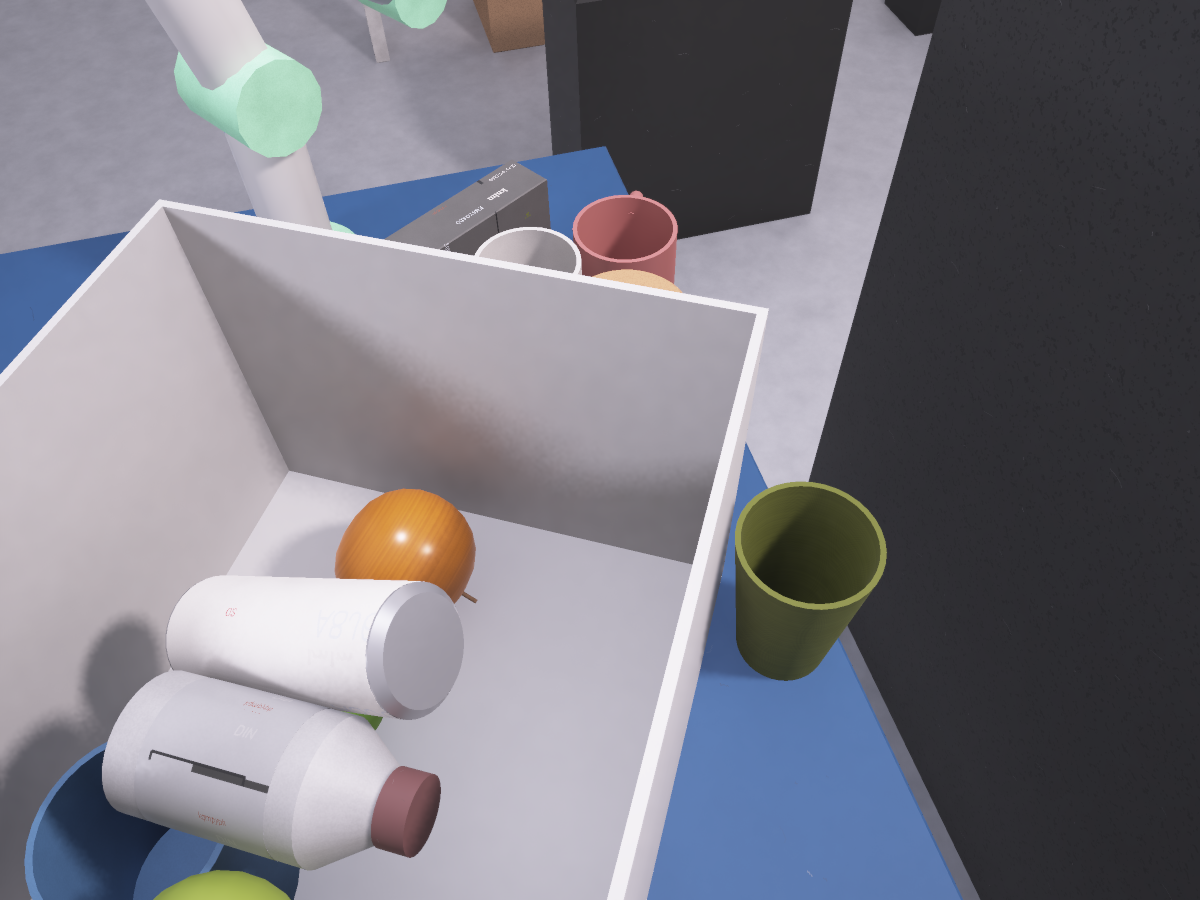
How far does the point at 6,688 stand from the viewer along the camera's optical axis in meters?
0.416

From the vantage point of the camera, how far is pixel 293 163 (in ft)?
2.065

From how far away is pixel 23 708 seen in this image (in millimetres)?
428

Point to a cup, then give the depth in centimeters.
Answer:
(805, 565), 52.4 centimeters

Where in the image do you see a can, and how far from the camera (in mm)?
[323,640], 353 mm

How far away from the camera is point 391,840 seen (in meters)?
0.333

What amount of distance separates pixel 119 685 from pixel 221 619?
15.2 cm

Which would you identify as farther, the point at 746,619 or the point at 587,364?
the point at 746,619

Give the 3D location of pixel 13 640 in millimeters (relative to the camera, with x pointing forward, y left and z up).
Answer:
(414, 263, -85)

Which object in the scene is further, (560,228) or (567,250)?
(560,228)

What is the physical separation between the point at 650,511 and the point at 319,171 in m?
1.850

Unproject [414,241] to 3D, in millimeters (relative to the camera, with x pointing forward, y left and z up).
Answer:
(627, 126, 142)

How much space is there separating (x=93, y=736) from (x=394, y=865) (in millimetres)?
172

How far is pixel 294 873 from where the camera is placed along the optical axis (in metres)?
0.458

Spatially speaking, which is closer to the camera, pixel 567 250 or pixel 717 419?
pixel 717 419

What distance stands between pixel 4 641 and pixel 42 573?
3.3 cm

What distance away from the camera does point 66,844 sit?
403 mm

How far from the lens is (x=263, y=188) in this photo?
63.5 cm

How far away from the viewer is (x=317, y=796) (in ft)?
1.084
